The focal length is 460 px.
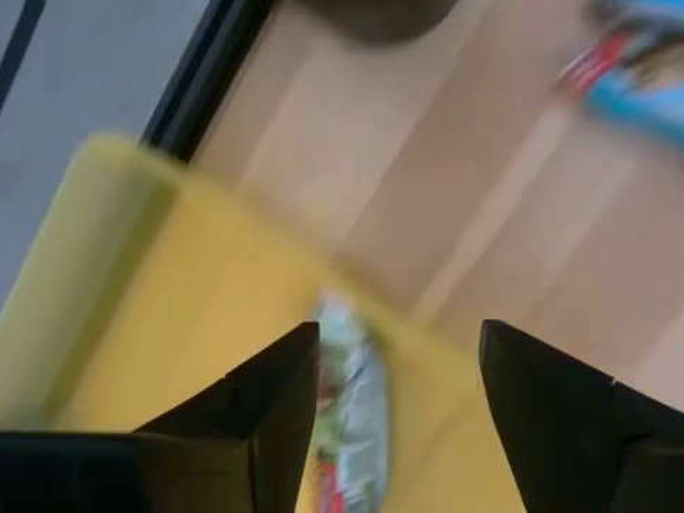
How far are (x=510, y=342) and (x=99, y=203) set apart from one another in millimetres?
195

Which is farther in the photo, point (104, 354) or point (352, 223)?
point (104, 354)

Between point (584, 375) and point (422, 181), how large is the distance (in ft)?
0.530

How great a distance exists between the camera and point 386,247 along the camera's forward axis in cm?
23.2

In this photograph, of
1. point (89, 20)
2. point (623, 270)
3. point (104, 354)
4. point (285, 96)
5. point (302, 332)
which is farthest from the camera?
point (89, 20)

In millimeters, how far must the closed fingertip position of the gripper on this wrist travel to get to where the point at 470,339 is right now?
126

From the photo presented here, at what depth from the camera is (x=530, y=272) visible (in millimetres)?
214

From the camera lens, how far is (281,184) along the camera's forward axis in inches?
9.68

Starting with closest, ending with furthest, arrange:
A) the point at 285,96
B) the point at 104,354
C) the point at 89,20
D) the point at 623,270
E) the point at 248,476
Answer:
the point at 248,476 → the point at 623,270 → the point at 285,96 → the point at 104,354 → the point at 89,20

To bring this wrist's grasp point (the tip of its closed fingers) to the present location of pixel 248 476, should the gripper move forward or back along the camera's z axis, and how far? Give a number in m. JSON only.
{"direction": "back", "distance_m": 0.049}

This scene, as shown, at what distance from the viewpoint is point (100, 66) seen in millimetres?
1280

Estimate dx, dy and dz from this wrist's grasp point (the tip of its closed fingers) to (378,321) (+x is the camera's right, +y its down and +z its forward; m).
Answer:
(0.008, 0.012, 0.123)

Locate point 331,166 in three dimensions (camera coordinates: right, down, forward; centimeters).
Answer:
(-0.5, -4.7, 23.9)

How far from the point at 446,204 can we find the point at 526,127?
0.050m

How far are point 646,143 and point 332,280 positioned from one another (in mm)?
156

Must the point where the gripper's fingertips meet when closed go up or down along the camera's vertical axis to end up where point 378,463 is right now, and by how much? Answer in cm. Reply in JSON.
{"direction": "down", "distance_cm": 7.6}

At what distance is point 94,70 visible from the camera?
1285 millimetres

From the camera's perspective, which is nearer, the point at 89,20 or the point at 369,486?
the point at 369,486

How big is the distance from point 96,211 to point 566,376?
210 millimetres

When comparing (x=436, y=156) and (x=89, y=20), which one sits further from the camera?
(x=89, y=20)

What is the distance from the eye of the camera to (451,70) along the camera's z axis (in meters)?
0.222

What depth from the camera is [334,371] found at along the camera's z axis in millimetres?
215

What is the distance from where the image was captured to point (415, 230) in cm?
22.8

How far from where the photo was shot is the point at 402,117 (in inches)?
9.01

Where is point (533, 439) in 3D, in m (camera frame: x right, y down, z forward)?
(0.032, 0.031, 0.077)

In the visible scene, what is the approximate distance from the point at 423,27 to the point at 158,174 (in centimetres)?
14.4

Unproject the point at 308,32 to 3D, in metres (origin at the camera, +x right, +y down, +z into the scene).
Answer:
(-0.017, -0.117, 0.240)
